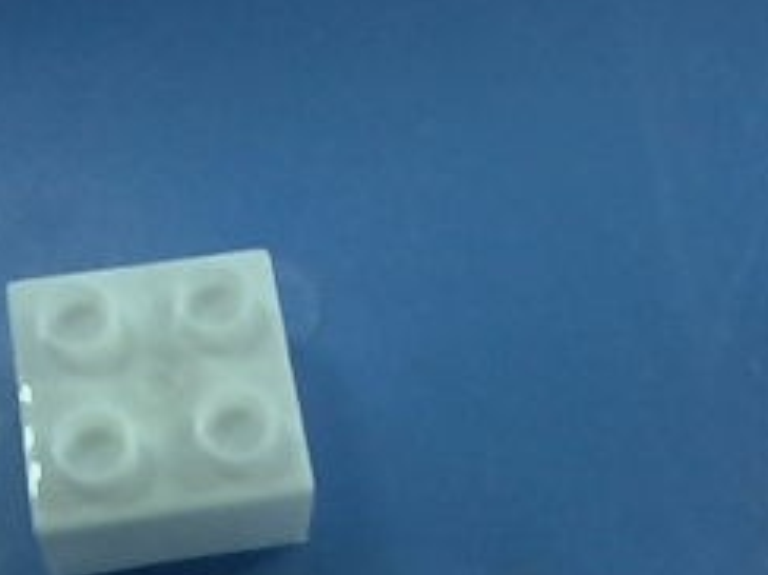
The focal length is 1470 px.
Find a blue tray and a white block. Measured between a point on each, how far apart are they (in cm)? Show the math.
Blue tray: pixel (703, 52), depth ~ 22.2 cm
White block: pixel (162, 431), depth ~ 16.8 cm
Offset in the image plane ~ 9.3 cm
Depth offset = 22.2 - 16.8 = 5.4 cm
Total distance = sqrt(offset in the image plane**2 + depth offset**2) = sqrt(9.3**2 + 5.4**2) = 10.8 cm
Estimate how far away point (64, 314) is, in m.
0.172
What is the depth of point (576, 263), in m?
0.205
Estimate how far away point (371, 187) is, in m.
0.208
